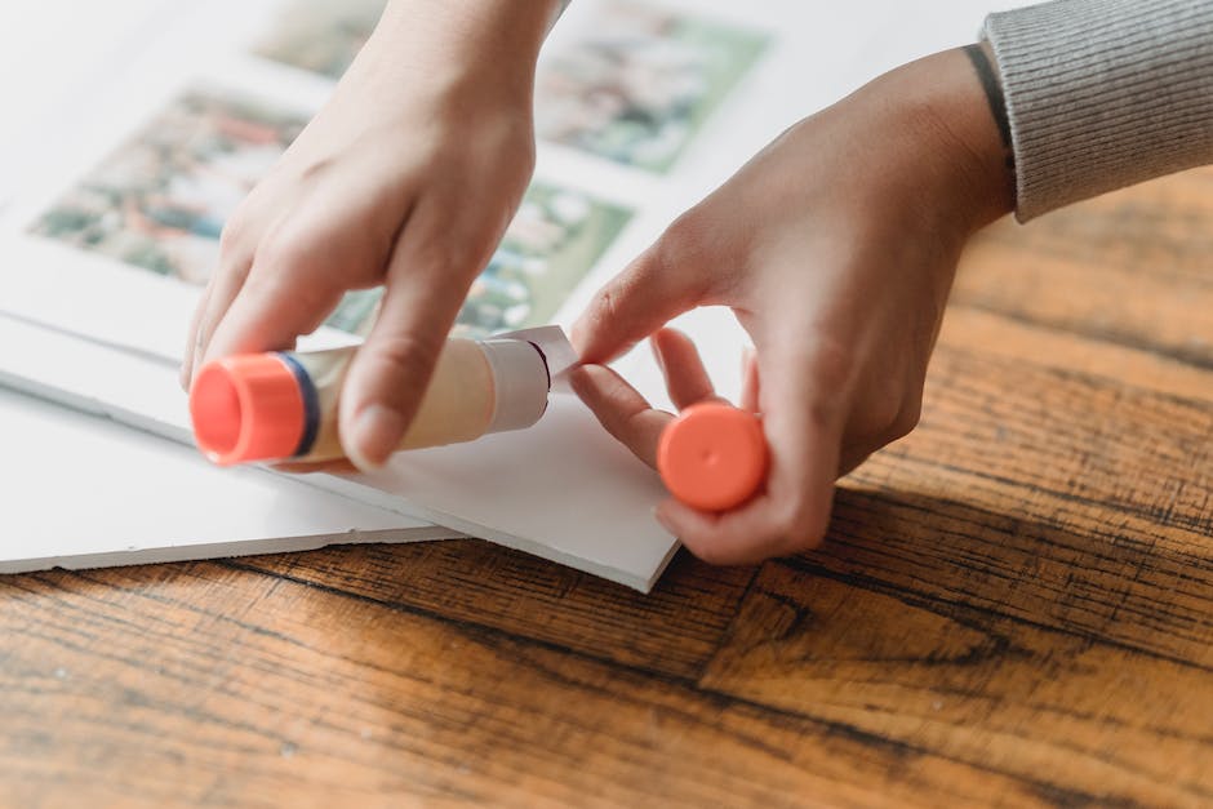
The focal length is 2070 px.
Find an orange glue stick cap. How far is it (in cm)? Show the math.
Position in the image: (712, 456)
Edges: (660, 471), (765, 441)
Apparent size = √((765 − 660)² + (471 − 441)²) = 109 px
True size ≈ 2.8 cm
Distance from the camera = focal length × true size / apparent size = 2070 × 2.8 / 109 = 53.2 cm
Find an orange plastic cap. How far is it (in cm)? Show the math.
Position in the image: (247, 409)
Edges: (190, 407), (303, 412)
Apparent size = √((303 − 190)² + (412 − 407)²) = 113 px
True size ≈ 2.9 cm
Distance from the camera = focal length × true size / apparent size = 2070 × 2.9 / 113 = 53.1 cm
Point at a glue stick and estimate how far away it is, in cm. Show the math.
Position in the image: (311, 392)
Edges: (190, 413), (549, 385)
Apparent size = √((549 − 190)² + (413 − 385)²) = 360 px
True size ≈ 9.2 cm
Distance from the camera = focal length × true size / apparent size = 2070 × 9.2 / 360 = 52.9 cm
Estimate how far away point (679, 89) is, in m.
0.75
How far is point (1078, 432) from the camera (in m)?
0.63
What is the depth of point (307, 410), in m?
0.53
